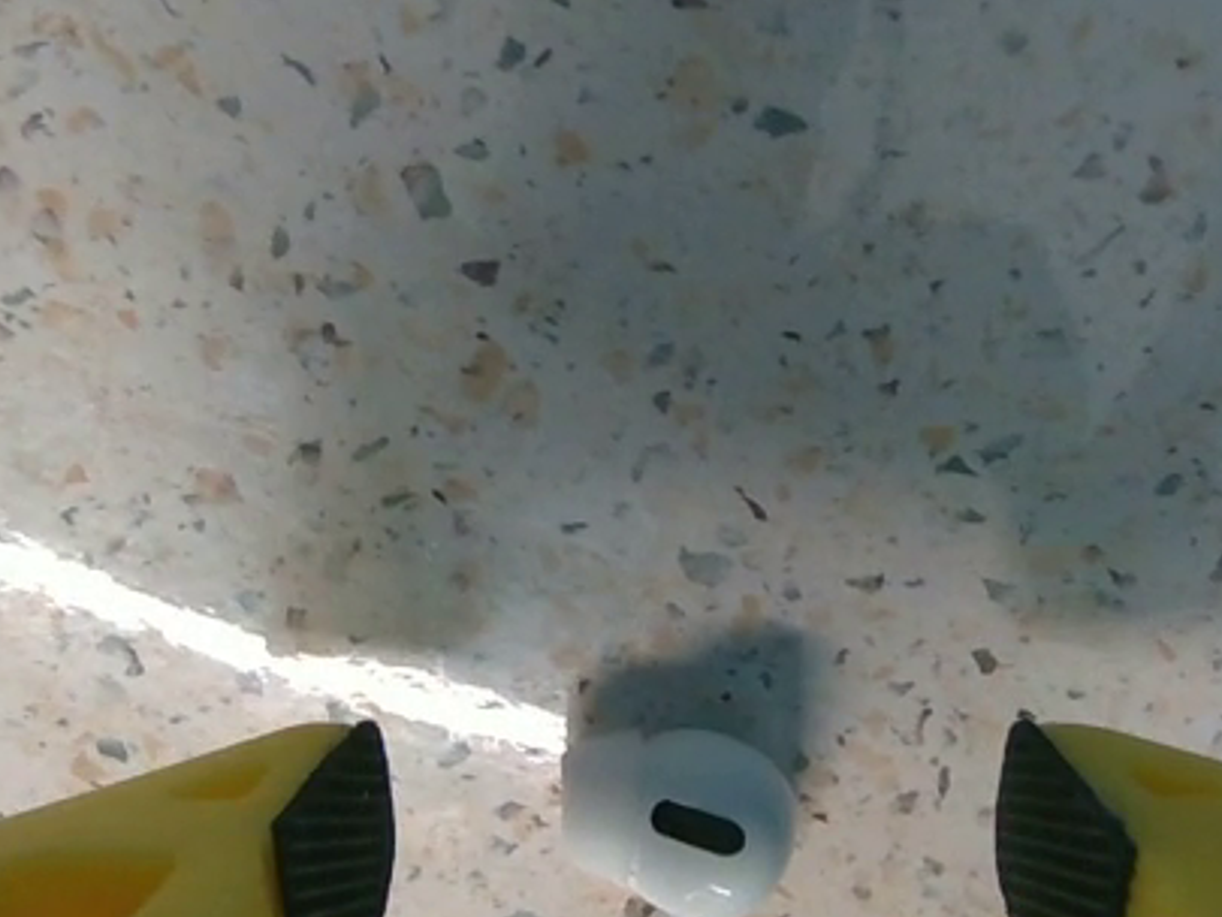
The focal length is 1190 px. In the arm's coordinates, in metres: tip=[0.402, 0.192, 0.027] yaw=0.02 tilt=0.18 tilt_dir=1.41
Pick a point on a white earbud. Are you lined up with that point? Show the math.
White earbud: pixel (680, 818)
Going straight down, the gripper lands at: (687, 707)
Gap right in the picture ≈ 0.000 m
Gap up in the picture ≈ -0.006 m
Picture right, in the arm's axes = (cos(yaw), sin(yaw)) = (cos(0.02), sin(0.02)) = (1.000, 0.020)
Picture up, in the arm's axes = (-sin(yaw), cos(yaw)) = (-0.020, 1.000)
Move = gap right × picture right + gap up × picture up = 0.000 × (1.000, 0.020) + (-0.006) × (-0.020, 1.000) = (0.000, -0.006) m
Target = tip + move = (0.402, 0.192) + (0.000, -0.006) = (0.402, 0.186) m
Distance to move = √(0.000² + (-0.006)²) = 0.006 m
Lined up (within 0.02 m)? 0.006 < 0.02, so yes
